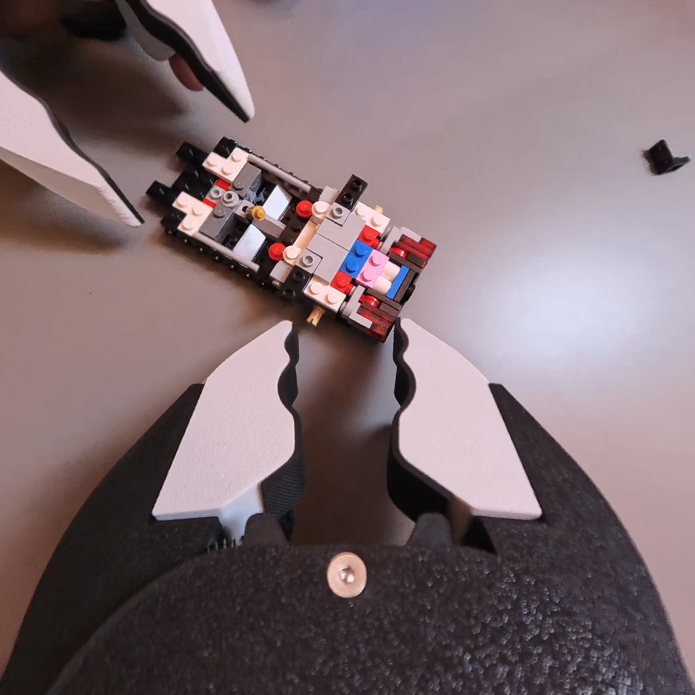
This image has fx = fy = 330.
estimated 3D distance, pixel [543, 128] to pixel [264, 451]: 21.9 cm
estimated 3D distance, pixel [536, 329] to pixel [44, 442]: 22.6 cm
estimated 3D distance, pixel [464, 489] to pixel [135, 10]: 18.3 cm
pixel [44, 442] camera distance: 13.8 cm
camera range to pixel [543, 128]: 18.0 cm
